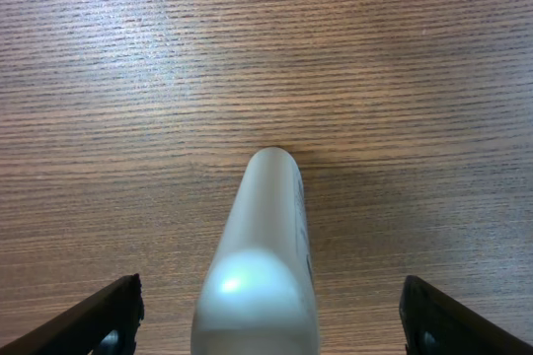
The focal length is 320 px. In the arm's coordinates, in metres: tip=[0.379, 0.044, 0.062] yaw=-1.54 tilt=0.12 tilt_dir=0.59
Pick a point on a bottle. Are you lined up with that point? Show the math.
Bottle: at (256, 317)
Where the gripper would land: (282, 192)
Error right in the picture ~ -0.002 m
Error up in the picture ~ 0.014 m (as if seen from straight overhead; perspective puts the point's pixel below the landing spot)
Picture right, in the arm's axes = (cos(yaw), sin(yaw)) = (cos(-1.54), sin(-1.54)) = (0.031, -1.000)
Picture up, in the arm's axes = (-sin(yaw), cos(yaw)) = (1.000, 0.031)
Move = error right * picture right + error up * picture up = -0.002 * (0.031, -1.000) + 0.014 * (1.000, 0.031) = (0.014, 0.002) m
Target = tip + move = (0.379, 0.044) + (0.014, 0.002) = (0.393, 0.046) m
Distance to move = sqrt(0.014**2 + 0.002**2) = 0.014 m
Lined up (within 0.02 m)? 0.014 < 0.02, so yes
